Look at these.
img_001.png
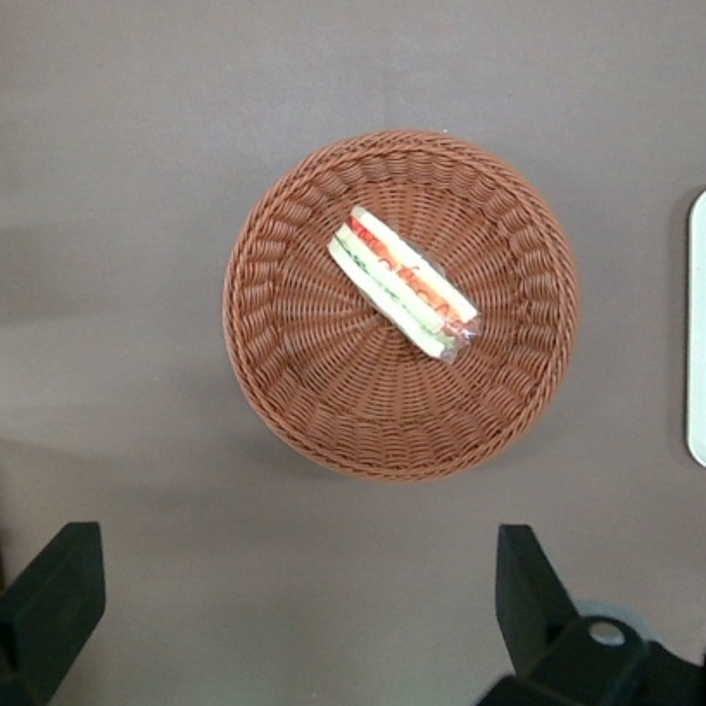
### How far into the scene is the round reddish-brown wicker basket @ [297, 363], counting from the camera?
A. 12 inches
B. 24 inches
B.

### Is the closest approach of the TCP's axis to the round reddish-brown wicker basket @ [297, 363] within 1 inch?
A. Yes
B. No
B.

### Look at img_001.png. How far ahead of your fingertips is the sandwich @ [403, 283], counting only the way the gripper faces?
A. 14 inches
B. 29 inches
A.

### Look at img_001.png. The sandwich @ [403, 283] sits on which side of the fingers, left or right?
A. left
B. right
B.

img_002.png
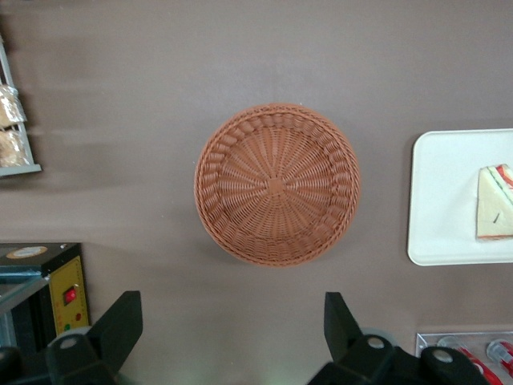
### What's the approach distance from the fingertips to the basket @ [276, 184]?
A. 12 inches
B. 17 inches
B.

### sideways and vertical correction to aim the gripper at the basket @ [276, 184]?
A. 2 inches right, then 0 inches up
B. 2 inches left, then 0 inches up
A.

